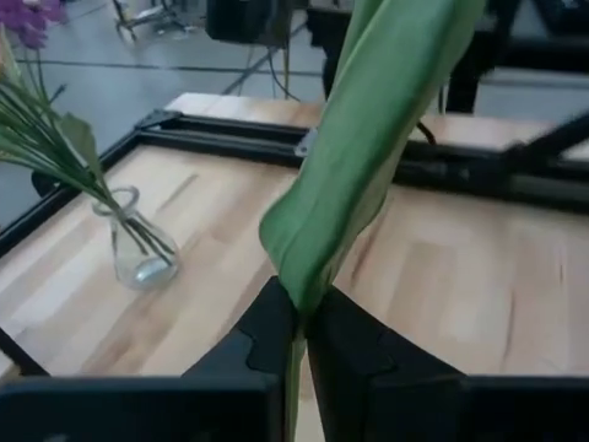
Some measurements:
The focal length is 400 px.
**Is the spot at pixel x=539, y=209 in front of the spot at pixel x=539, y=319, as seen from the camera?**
No

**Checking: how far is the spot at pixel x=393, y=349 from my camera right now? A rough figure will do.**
Approximately 7 centimeters.

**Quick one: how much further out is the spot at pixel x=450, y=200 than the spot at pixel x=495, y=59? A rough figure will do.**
Just about 16 centimeters.

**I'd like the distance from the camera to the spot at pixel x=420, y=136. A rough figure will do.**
The spot at pixel x=420, y=136 sits about 52 centimeters away.

